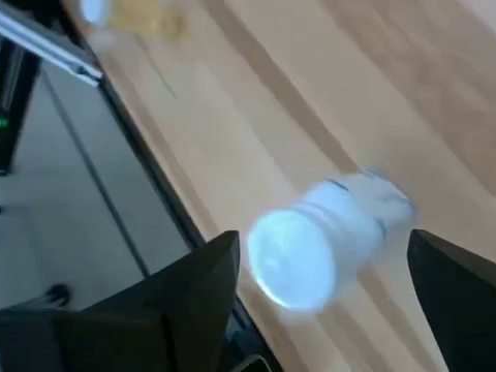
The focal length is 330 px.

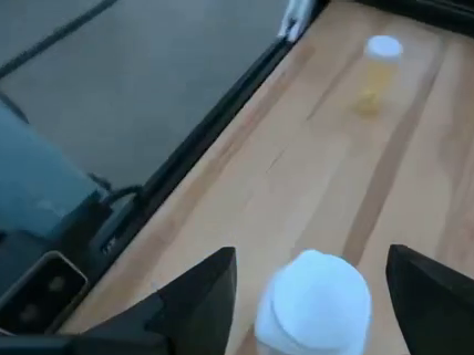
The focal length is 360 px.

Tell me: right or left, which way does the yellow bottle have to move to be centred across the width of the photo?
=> left
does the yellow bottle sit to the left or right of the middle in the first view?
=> left
